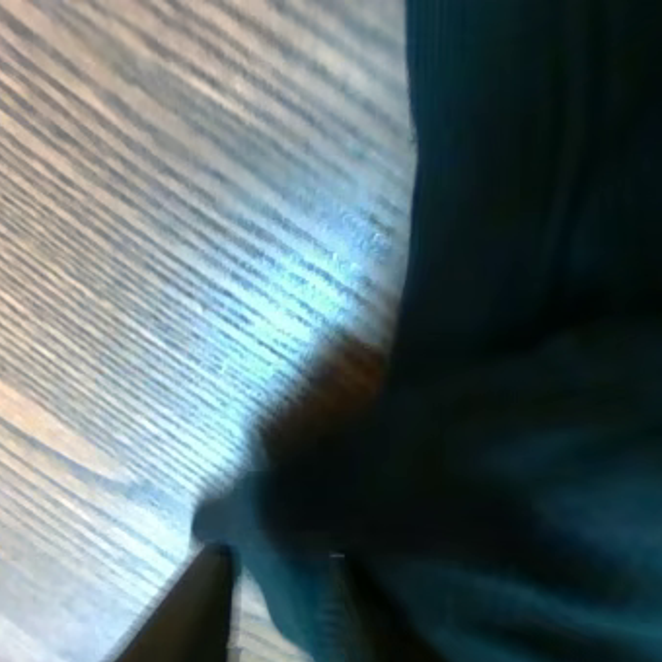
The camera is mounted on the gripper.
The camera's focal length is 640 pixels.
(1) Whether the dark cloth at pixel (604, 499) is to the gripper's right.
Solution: Yes
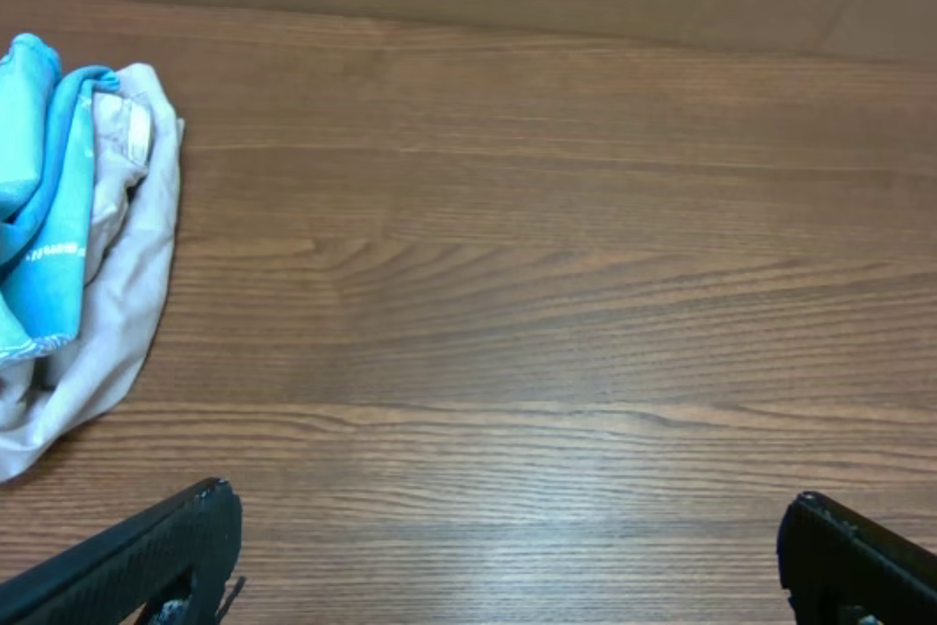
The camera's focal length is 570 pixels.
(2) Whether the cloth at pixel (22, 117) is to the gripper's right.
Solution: No
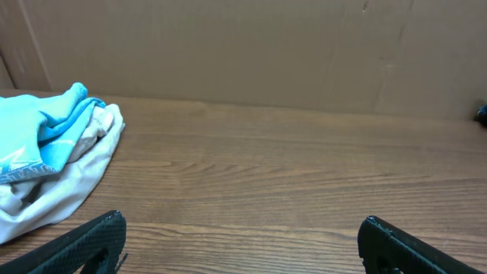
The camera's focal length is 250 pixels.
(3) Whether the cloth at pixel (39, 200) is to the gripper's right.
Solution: No
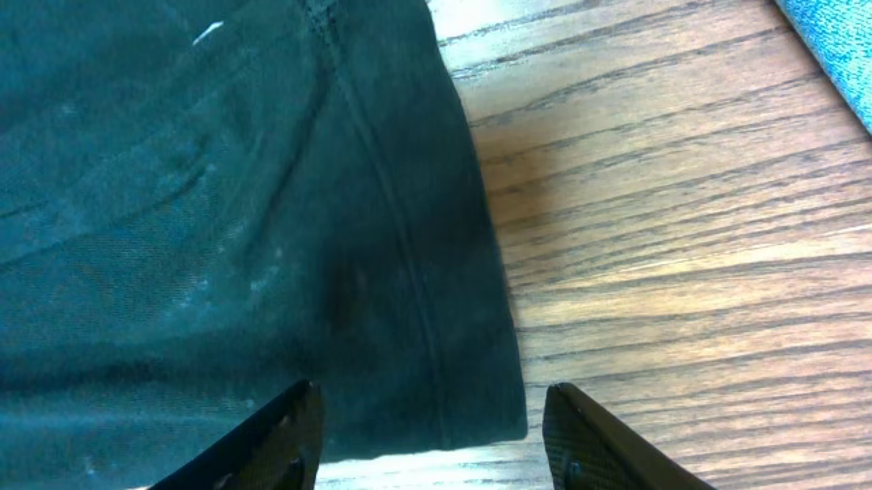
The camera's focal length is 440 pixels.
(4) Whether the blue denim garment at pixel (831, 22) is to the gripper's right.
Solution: Yes
